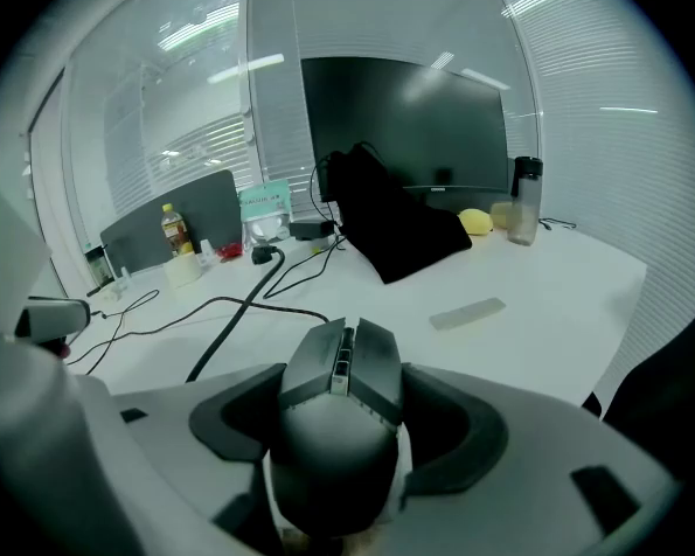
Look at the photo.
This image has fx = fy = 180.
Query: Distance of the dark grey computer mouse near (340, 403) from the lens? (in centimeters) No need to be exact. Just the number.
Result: 8
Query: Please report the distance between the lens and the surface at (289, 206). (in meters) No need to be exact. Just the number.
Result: 0.48
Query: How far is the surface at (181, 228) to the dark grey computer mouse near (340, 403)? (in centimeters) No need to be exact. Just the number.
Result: 65
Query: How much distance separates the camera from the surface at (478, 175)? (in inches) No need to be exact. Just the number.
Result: 16
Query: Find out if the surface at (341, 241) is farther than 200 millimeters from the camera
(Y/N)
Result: Y.
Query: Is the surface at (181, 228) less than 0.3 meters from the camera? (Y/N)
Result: N.
